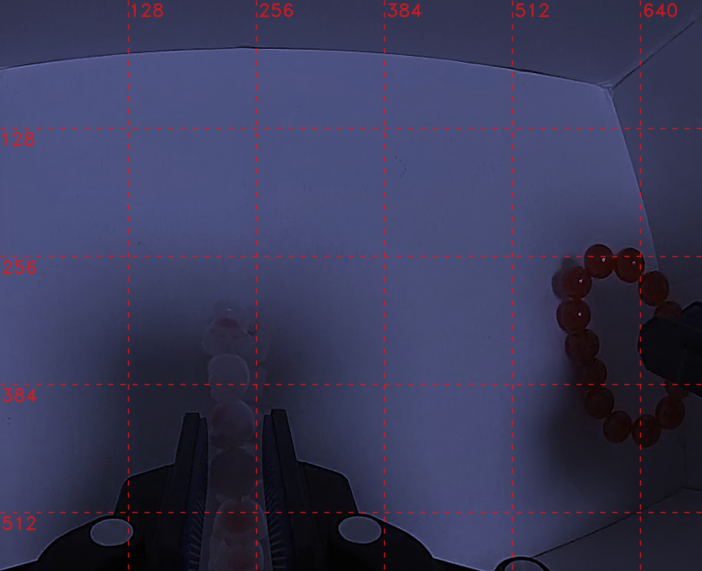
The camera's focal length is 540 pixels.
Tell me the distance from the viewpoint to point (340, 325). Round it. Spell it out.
Seven inches.
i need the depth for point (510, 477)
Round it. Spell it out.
Eight inches.
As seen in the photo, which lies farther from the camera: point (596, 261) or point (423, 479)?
Point (596, 261).
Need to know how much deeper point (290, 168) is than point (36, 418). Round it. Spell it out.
Two inches.
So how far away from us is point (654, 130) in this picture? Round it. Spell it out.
Ten inches.
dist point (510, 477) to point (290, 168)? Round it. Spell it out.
Six inches.
